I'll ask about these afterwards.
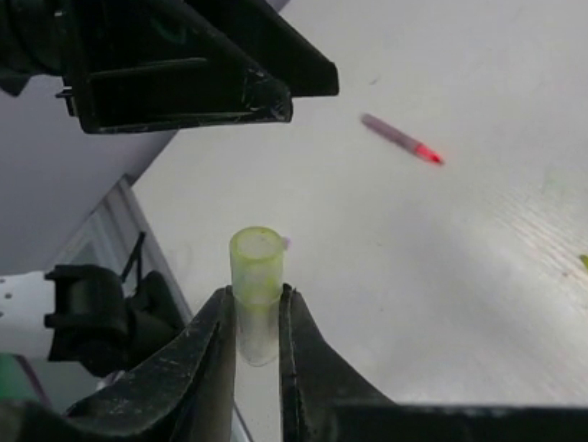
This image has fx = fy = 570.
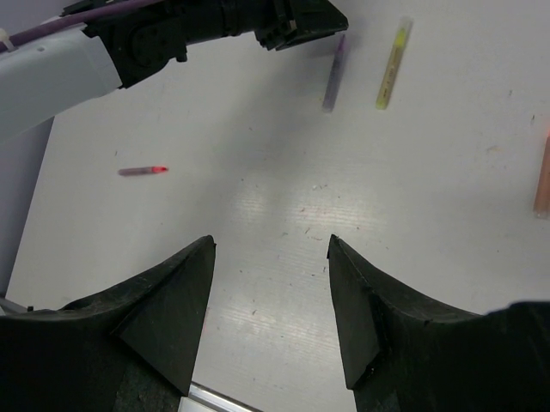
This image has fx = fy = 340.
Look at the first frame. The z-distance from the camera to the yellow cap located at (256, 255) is 0.127 meters.
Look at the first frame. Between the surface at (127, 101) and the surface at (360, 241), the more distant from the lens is the surface at (360, 241).
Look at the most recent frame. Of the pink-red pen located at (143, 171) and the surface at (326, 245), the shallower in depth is the surface at (326, 245).
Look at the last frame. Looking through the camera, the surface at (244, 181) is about 0.477 meters away.
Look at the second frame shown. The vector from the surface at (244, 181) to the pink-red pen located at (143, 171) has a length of 0.197 meters.
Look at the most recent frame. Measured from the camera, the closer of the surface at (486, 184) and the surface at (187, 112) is the surface at (486, 184).
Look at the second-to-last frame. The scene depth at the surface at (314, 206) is 0.564 meters.
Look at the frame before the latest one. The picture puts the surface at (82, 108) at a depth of 0.229 meters.
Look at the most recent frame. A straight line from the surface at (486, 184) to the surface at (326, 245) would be 0.184 meters long.
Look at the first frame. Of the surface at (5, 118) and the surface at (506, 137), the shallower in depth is the surface at (506, 137).
